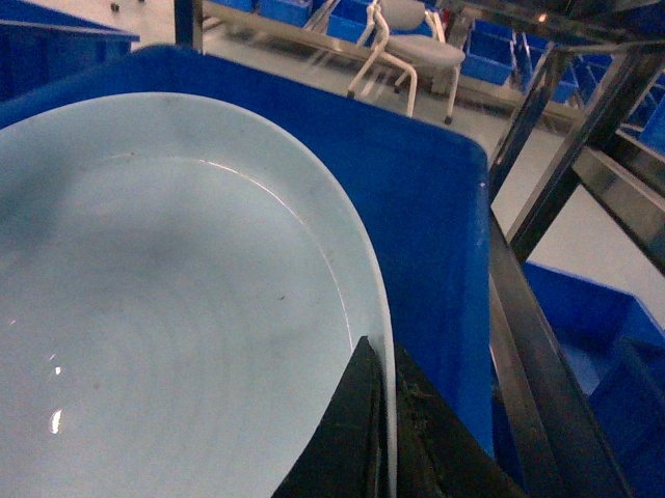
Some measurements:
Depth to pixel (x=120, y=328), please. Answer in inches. 4.8 inches.
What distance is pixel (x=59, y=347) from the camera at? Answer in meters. 0.120 meters.
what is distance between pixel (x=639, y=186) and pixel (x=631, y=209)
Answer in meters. 0.039 meters.
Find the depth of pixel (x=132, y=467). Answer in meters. 0.101 meters.
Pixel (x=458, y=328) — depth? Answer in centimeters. 20.4 centimeters.
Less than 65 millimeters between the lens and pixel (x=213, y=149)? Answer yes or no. No.
